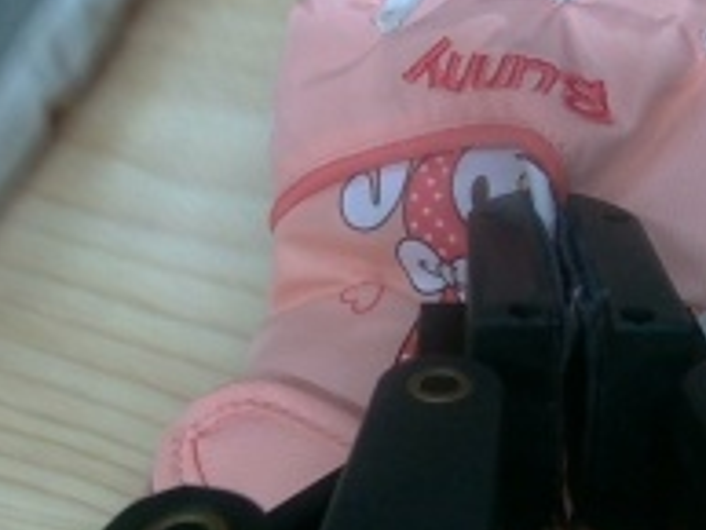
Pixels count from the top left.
I need to know which is nearer the camera, the spot at column 587, row 301 or the pink padded glove at pixel column 645, row 63.
Answer:
spot at column 587, row 301
ok so the spot at column 74, row 341 and the spot at column 616, row 184, which one is further away from the camera in this shot
Answer:
spot at column 74, row 341
In this image, which is closer: the spot at column 598, row 381 or the spot at column 257, row 301?
Answer:
spot at column 598, row 381
Measure the pink padded glove at pixel column 645, row 63 to the spot at column 587, row 301, straight line. Measure in inches.
Answer:
2.1
what's the real distance the spot at column 257, row 301 to the spot at column 228, row 319
Measure in inches.
Answer:
0.3
Quick check: how far is the spot at column 616, row 184 from the spot at column 85, row 469 (inches)?
Answer:
4.3
Checking: how far is the spot at column 228, row 319 from my camera right now (inches)?
Answer:
6.5
Guess how far the spot at column 85, row 469 is from the lens. Measure in inches.
Answer:
6.2
